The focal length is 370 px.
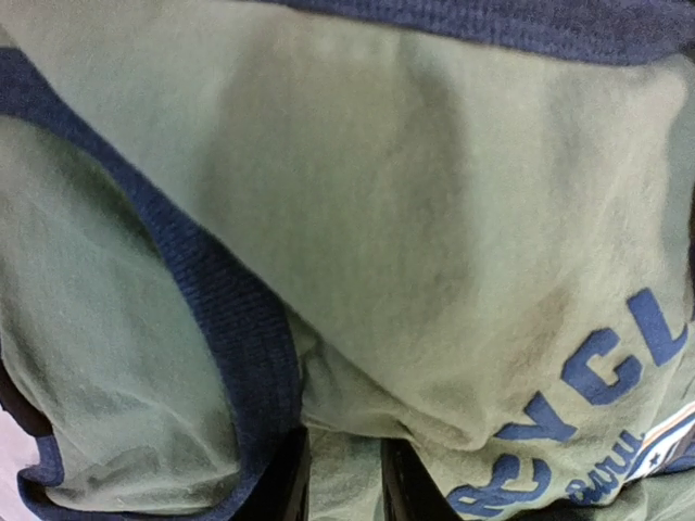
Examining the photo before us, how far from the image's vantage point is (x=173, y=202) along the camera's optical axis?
0.073 m

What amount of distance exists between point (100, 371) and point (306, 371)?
0.062m

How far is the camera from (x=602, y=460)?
0.087 m

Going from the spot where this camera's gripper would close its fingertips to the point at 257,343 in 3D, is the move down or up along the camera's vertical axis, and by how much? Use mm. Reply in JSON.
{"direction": "up", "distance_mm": 33}

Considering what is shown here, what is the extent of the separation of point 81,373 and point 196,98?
8.7cm

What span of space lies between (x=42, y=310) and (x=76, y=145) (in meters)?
0.050

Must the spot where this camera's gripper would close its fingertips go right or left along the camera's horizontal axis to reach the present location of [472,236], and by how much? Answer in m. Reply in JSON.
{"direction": "right", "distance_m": 0.025}

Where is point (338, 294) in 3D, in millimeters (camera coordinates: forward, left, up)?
(78, 1, -8)

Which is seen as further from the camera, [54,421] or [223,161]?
[54,421]

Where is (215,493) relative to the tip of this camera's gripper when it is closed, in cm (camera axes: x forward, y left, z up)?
(1.0, 4.4, -2.9)

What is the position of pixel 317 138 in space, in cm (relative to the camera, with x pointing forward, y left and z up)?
(6.9, 0.5, 2.2)

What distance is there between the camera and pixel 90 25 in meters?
0.060

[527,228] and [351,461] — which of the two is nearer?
[527,228]

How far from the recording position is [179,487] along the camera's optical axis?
10.2 cm

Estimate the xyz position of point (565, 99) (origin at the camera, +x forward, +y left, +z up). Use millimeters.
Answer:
(64, -46, 33)

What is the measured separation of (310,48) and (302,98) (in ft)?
0.034

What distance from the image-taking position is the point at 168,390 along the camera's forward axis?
86 millimetres

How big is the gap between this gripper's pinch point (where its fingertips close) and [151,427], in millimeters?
61

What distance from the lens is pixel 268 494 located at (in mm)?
61

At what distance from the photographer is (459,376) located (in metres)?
0.082

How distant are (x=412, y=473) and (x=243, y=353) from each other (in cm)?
4.6

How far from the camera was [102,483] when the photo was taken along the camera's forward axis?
106 millimetres

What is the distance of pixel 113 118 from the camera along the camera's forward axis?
0.222 feet

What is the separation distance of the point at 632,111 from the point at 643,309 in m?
0.049
